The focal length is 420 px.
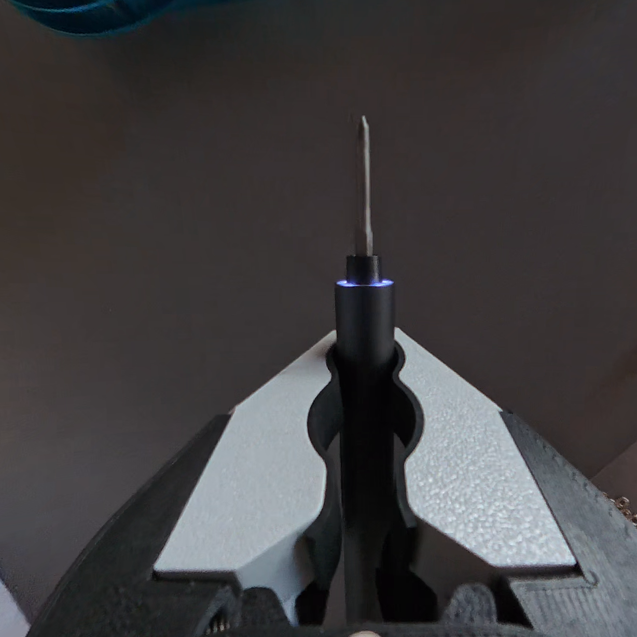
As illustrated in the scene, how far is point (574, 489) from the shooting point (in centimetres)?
6.8

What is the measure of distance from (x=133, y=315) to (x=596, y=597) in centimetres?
19.5

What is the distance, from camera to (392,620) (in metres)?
0.125

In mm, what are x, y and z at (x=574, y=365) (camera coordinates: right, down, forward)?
(94, 18, 141)

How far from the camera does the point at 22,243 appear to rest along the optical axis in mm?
222

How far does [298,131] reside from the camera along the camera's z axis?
0.612 ft

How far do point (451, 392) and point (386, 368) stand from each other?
0.021 meters

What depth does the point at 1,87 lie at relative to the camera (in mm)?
235

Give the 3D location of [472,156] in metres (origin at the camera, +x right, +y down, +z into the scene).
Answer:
(0.060, -0.061, 0.163)

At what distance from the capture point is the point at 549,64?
0.159 metres

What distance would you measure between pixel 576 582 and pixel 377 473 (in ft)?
0.216

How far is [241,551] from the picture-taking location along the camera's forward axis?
0.064m

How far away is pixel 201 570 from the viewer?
62 mm

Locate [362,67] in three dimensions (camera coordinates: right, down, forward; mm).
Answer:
(20, -99, 181)

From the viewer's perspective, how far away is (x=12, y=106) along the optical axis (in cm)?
23.2
